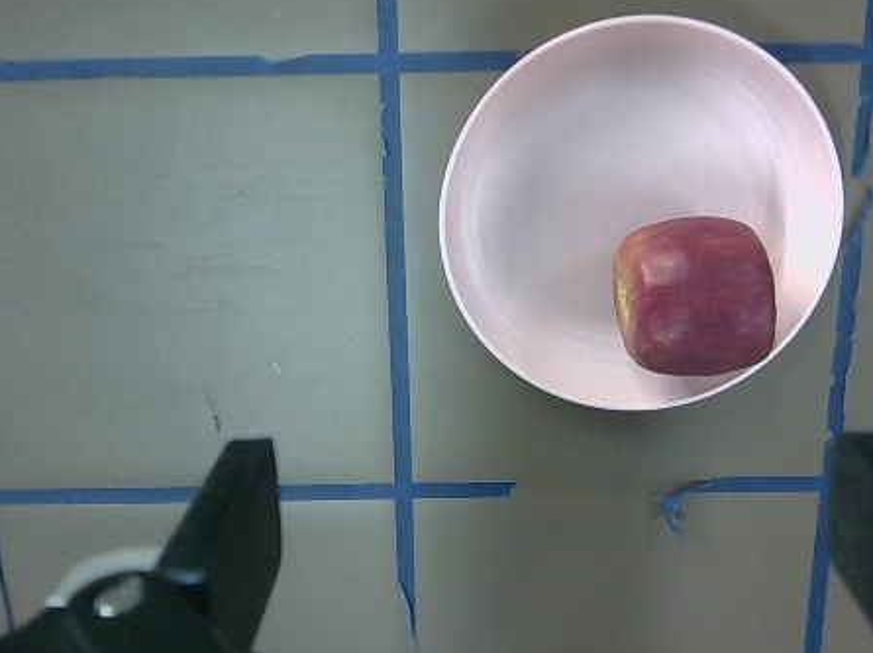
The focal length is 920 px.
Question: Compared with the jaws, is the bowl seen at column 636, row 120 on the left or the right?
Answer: right

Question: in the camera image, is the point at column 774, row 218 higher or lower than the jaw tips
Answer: higher

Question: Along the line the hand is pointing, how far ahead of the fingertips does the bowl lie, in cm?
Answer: roughly 31.1cm

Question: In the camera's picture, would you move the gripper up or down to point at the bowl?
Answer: up

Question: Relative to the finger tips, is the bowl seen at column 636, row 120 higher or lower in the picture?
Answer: higher

